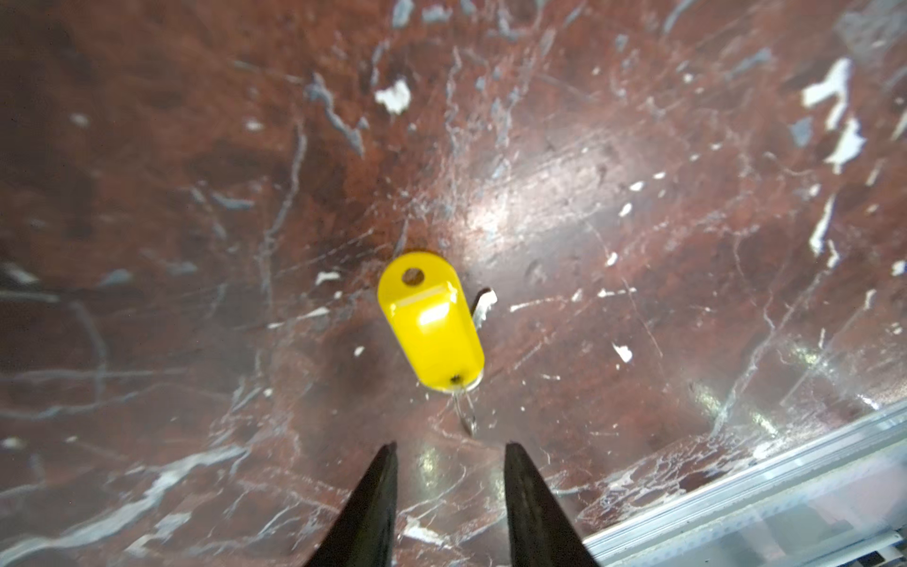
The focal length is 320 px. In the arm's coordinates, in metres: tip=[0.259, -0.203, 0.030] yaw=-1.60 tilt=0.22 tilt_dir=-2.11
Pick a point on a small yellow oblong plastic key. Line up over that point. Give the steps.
Small yellow oblong plastic key: pixel (420, 290)
Spot straight below the gripper: (435, 396)
Gap right in the image ≈ -0.004 m
Gap up in the image ≈ 0.047 m
Image right, in the arm's axes = (cos(yaw), sin(yaw)) = (cos(-1.60), sin(-1.60)) = (-0.029, -1.000)
Image up, in the arm's axes = (-sin(yaw), cos(yaw)) = (1.000, -0.029)
Move = gap right * image right + gap up * image up = -0.004 * (-0.029, -1.000) + 0.047 * (1.000, -0.029) = (0.047, 0.003) m
Target = tip + move = (0.259, -0.203) + (0.047, 0.003) = (0.306, -0.200) m
Length of the move = sqrt(0.047^2 + 0.003^2) = 0.047 m
Lined up before the move (within 0.02 m)? 0.047 >= 0.02, so no
